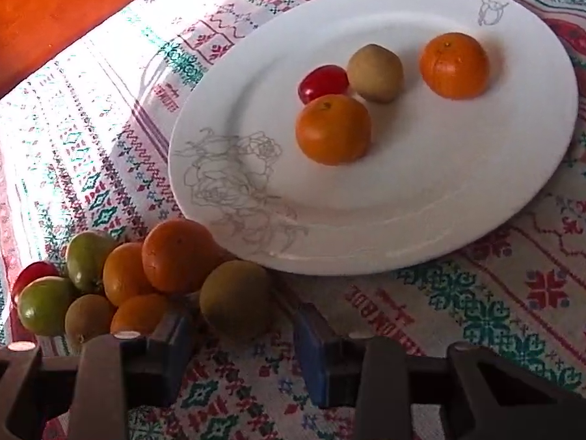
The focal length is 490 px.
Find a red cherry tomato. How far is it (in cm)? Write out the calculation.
Location: (322, 81)
Opposite edges: (298, 89), (346, 76)
Size in pixels = √((346 − 298)² + (89 − 76)²) = 50 px
Real size ≈ 2.5 cm
Depth = focal length × real size / size in pixels = 490 × 2.5 / 50 = 24.5 cm
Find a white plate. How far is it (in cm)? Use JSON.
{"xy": [445, 172], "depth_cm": 18.1}
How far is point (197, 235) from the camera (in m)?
0.18
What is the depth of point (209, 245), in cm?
18.2
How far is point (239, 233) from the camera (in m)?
0.19
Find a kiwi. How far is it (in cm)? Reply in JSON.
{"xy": [373, 69], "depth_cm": 20.9}
